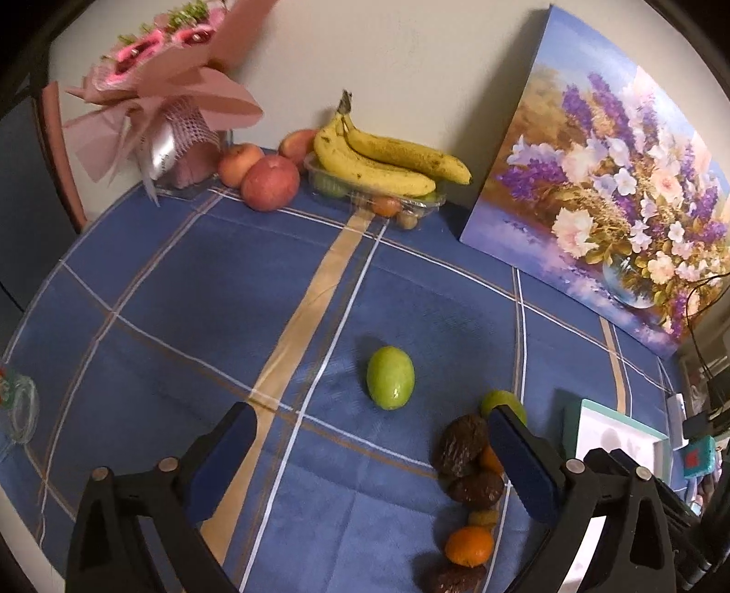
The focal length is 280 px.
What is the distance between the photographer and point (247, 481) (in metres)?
0.164

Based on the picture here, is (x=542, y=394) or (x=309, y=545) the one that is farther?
(x=542, y=394)

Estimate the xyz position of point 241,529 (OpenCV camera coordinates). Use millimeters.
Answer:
(-93, 168, 139)

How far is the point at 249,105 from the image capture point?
219mm

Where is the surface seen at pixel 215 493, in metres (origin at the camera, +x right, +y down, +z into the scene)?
(-0.047, 0.060, 0.063)

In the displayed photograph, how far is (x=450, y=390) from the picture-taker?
0.789 feet

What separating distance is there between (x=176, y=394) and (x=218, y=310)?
90 millimetres

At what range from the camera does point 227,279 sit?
0.881 ft

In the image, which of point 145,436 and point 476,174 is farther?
point 476,174

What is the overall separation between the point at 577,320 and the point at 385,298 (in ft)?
1.000

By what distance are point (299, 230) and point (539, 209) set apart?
31.3cm

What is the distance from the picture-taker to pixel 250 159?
0.324 metres

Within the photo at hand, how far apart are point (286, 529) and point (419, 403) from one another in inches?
6.03

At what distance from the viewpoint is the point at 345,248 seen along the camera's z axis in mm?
321

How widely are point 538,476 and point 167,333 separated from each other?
290 millimetres

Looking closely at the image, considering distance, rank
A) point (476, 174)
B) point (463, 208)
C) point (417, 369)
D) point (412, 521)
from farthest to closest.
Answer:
point (463, 208) > point (476, 174) > point (417, 369) > point (412, 521)

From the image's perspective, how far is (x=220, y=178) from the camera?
346 mm

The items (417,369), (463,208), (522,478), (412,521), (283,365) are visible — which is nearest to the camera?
(522,478)

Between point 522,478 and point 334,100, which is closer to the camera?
point 522,478

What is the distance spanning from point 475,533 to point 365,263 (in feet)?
0.928

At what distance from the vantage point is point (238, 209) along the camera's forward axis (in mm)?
338

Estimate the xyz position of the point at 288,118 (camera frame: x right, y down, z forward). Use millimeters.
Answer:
(-125, -297, 387)

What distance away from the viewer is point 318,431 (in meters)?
0.200
